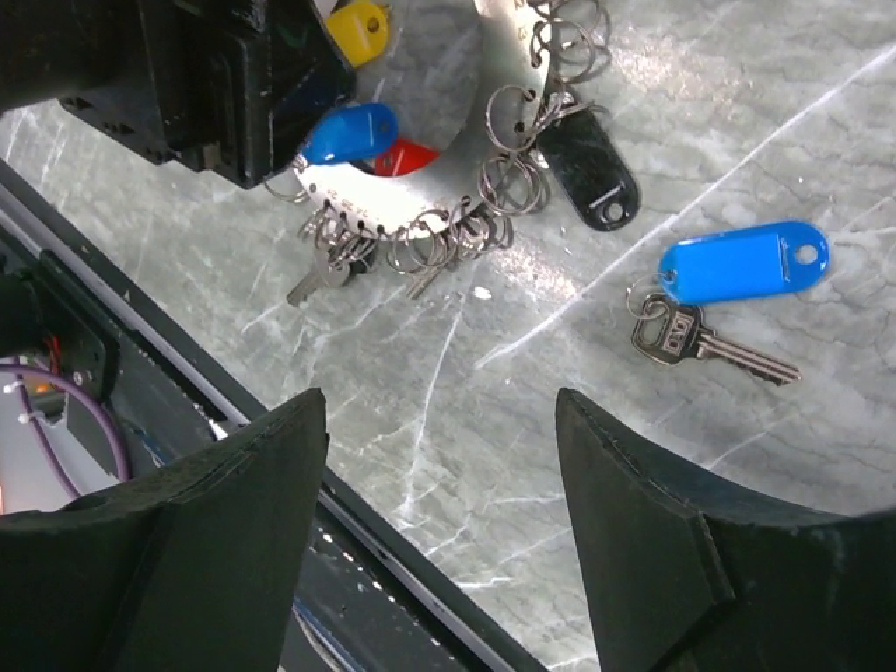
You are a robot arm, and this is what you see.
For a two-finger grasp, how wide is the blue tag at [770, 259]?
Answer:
2.2 cm
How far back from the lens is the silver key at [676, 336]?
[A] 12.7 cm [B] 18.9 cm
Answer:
[B]
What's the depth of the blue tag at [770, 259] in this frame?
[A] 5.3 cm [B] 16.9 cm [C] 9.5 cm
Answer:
[B]
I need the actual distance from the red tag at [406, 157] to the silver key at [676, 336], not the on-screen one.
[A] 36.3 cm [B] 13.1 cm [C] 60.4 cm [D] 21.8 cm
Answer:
[B]
